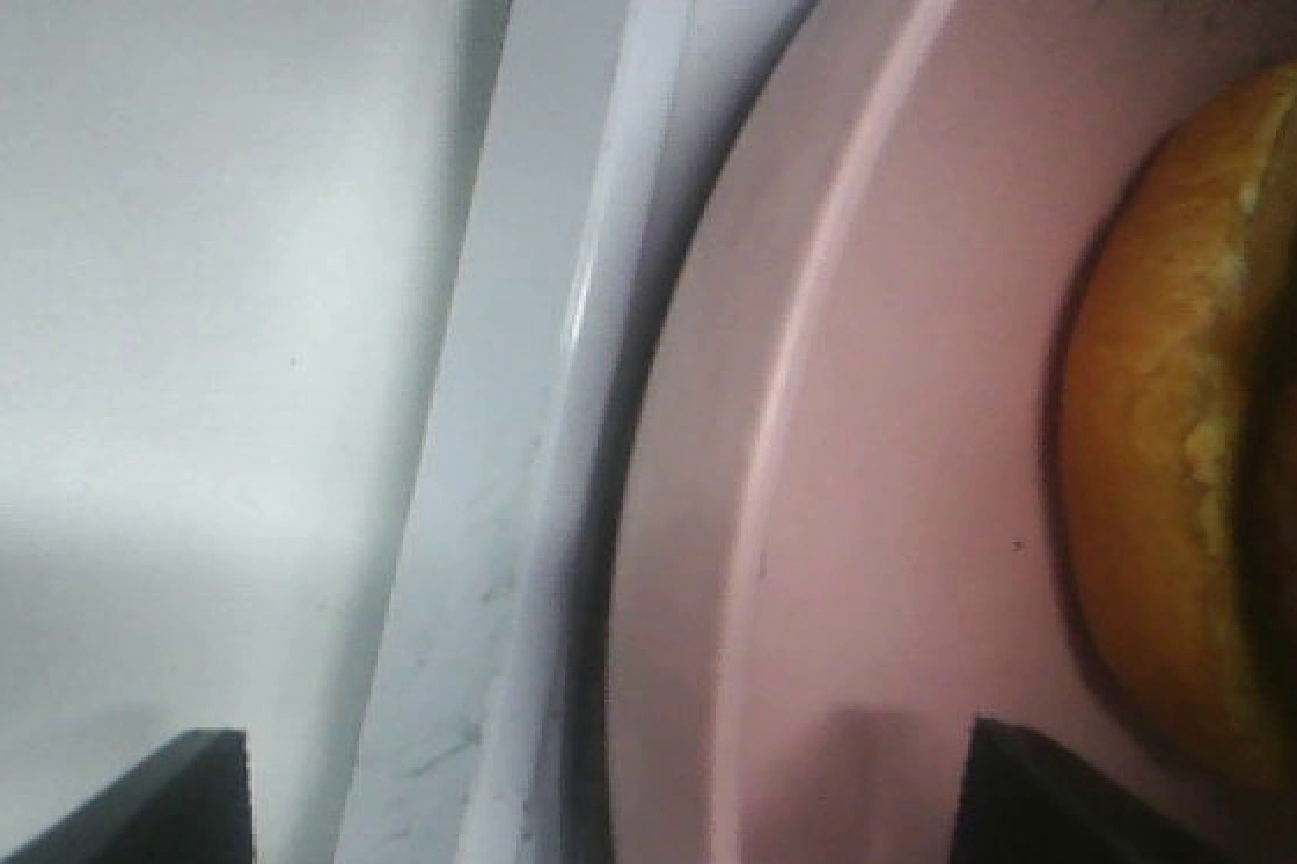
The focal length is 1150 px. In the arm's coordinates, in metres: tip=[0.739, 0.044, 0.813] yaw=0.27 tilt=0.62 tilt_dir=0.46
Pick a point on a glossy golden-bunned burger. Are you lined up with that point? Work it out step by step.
Glossy golden-bunned burger: at (1207, 443)
Going straight down, the gripper lands at: (337, 624)
Offset right in the picture ≈ 0.089 m
Offset up in the picture ≈ 0.032 m
Picture right, in the arm's axes = (cos(yaw), sin(yaw)) = (cos(0.27), sin(0.27)) = (0.964, 0.267)
Picture up, in the arm's axes = (-sin(yaw), cos(yaw)) = (-0.267, 0.964)
Move = offset right * picture right + offset up * picture up = 0.089 * (0.964, 0.267) + 0.032 * (-0.267, 0.964) = (0.077, 0.055) m
Goal = tip + move = (0.739, 0.044) + (0.077, 0.055) = (0.816, 0.099) m
Length of the move = sqrt(0.077^2 + 0.055^2) = 0.095 m
Lined up (within 0.02 m)? 0.095 >= 0.02, so no
